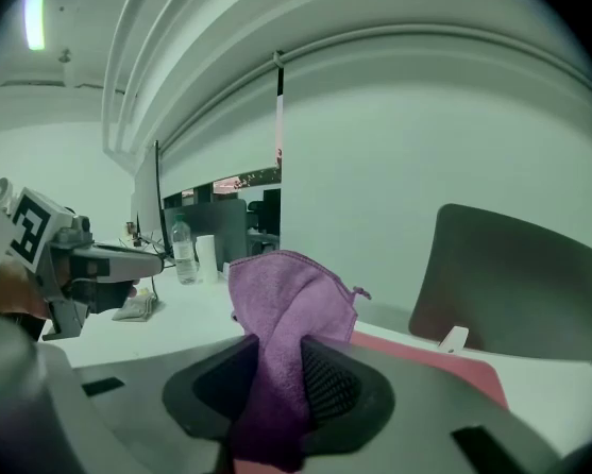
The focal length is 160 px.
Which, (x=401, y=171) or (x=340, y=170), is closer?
(x=401, y=171)

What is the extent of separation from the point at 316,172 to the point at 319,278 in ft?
1.749

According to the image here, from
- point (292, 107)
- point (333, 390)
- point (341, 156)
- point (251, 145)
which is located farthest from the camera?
point (251, 145)

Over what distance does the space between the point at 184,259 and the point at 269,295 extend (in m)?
0.436

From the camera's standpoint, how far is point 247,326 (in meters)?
0.102

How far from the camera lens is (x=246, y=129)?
73.0 centimetres

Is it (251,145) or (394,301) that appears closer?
(394,301)

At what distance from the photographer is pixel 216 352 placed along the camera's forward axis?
0.064m

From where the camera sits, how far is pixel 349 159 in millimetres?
515

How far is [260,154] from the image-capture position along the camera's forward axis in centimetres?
70.3

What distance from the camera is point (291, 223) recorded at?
0.662m

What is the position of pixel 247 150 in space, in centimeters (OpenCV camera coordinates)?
(-23.7, -43.8, 74.1)

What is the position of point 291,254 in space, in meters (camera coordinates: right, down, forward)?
(-0.003, 0.014, 0.129)

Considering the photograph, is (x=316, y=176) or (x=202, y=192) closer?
(x=316, y=176)

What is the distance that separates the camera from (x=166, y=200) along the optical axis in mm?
1460

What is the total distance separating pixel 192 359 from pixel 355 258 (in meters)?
0.553

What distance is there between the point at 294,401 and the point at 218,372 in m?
0.068

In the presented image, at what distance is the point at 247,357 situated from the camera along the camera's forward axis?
0.255 ft

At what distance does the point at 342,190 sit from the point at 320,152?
168mm

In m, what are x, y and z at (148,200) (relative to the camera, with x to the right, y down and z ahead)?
(-0.557, -0.154, 0.471)

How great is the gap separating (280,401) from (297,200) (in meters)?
0.616

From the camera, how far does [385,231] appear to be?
48.3cm

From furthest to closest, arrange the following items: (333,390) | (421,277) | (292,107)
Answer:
(292,107)
(421,277)
(333,390)
